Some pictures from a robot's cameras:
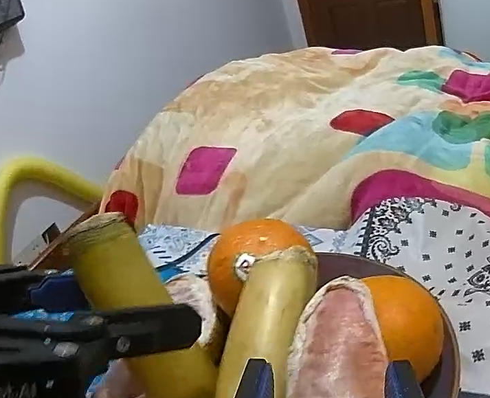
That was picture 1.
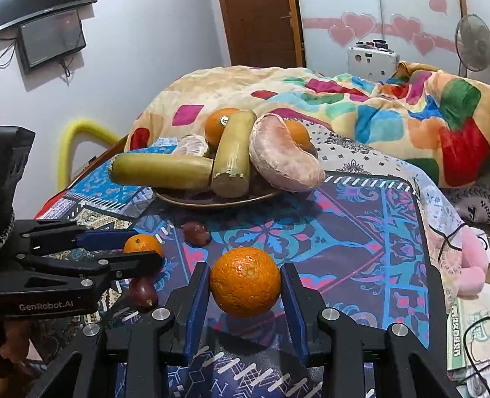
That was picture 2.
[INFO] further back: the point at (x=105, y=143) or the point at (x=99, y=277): the point at (x=105, y=143)
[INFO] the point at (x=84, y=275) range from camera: 0.11 metres
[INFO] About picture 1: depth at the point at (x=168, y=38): 1.79 metres
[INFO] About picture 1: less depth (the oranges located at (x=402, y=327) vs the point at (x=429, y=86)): the oranges located at (x=402, y=327)
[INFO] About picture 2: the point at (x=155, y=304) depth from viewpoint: 0.14 metres
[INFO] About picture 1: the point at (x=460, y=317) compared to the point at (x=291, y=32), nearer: the point at (x=460, y=317)
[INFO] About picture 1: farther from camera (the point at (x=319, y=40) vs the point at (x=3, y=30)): the point at (x=319, y=40)
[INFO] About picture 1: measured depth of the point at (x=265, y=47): 2.44 metres
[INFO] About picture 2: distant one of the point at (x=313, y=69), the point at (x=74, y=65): the point at (x=313, y=69)
